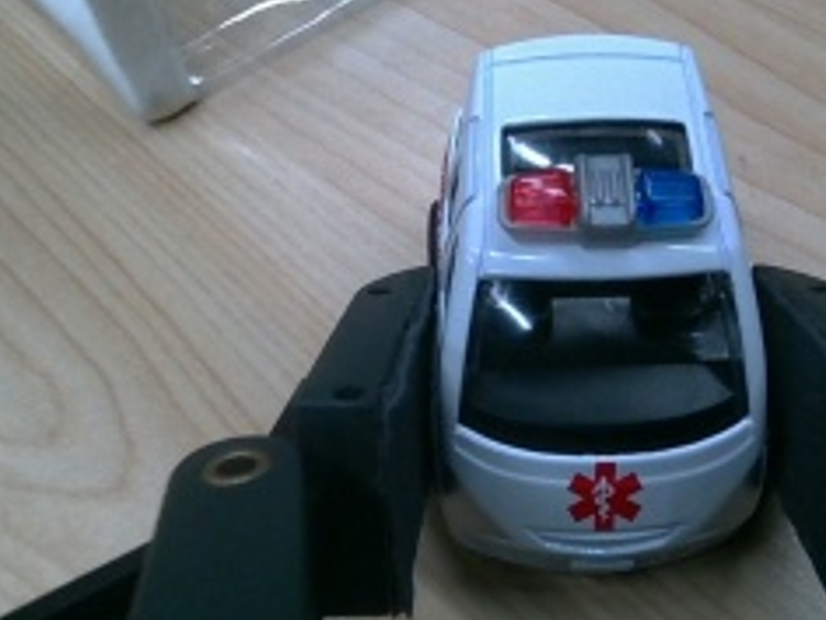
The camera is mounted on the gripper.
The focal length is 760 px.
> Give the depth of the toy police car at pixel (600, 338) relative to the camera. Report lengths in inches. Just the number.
3.1
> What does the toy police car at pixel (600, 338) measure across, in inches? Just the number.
1.3
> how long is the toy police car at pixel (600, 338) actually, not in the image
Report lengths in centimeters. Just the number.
6.1
